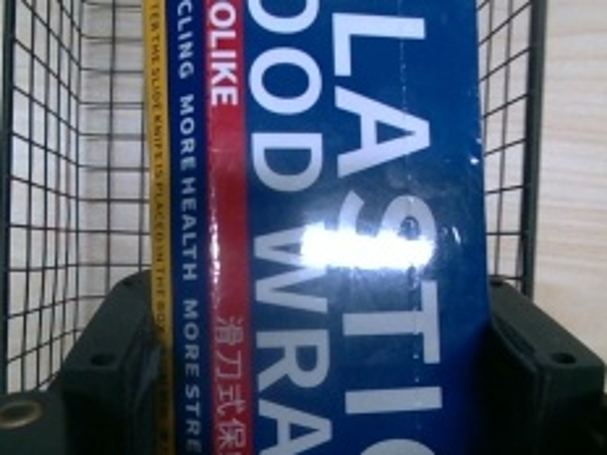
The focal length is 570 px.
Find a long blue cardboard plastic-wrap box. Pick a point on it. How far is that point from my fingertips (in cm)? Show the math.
Where the fingertips would meet: at (302, 312), depth ≈ 11.4 cm
Long blue cardboard plastic-wrap box: at (312, 113), depth ≈ 7.3 cm
Ahead = object depth - fingertip depth = 7.3 - 11.4 = -4.1 cm
Right of the fingertips ≈ -0.2 cm
Down from the fingertips ≈ -2.8 cm
Distance = sqrt(ahead^2 + right^2 + down^2) = sqrt((-4.1)^2 + (-0.2)^2 + (-2.8)^2) = 5.0 cm
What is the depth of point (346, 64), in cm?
7.4
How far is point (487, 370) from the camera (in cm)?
7.6
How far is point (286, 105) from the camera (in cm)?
7.3
